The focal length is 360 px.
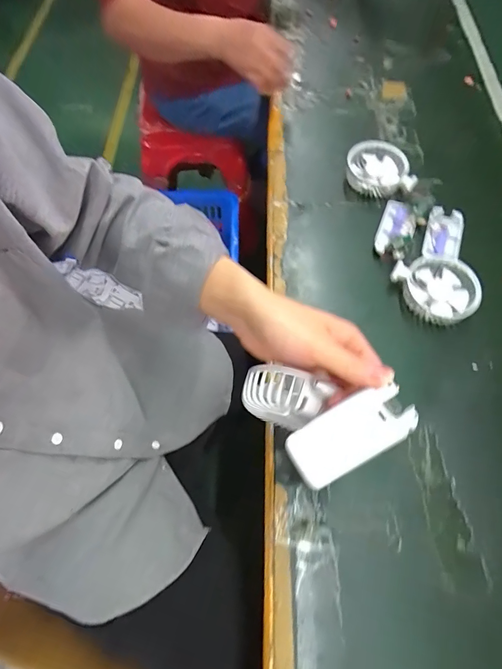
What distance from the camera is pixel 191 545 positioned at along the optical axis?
1.525ft

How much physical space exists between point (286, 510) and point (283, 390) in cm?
14.9

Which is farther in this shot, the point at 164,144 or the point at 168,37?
the point at 164,144

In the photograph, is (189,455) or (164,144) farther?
(164,144)

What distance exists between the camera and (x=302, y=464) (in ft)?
0.921

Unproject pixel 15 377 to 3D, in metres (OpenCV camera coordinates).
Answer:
(-0.219, 0.040, 0.336)

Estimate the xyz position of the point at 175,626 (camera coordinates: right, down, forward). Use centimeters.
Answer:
(-10.5, 40.6, 50.3)

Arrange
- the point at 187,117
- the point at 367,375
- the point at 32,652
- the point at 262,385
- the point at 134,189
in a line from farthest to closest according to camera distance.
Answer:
the point at 187,117
the point at 32,652
the point at 134,189
the point at 262,385
the point at 367,375

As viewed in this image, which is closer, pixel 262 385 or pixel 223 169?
pixel 262 385

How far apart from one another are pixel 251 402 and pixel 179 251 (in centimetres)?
15.4

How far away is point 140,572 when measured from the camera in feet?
1.432

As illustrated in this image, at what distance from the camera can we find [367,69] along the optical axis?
68.2 cm

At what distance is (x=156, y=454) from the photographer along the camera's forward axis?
1.609 feet

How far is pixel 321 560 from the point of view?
36.3 centimetres

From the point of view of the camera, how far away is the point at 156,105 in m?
0.925

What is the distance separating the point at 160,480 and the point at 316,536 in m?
0.222

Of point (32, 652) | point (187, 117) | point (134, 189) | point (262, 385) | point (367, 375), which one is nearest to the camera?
point (367, 375)

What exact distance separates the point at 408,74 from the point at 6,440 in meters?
0.834

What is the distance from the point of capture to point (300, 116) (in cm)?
65.7

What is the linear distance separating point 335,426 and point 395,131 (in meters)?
0.560

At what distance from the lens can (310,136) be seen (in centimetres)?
66.3

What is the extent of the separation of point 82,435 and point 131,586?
192 mm

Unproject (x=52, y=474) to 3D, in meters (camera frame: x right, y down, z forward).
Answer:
(-0.206, 0.145, 0.374)
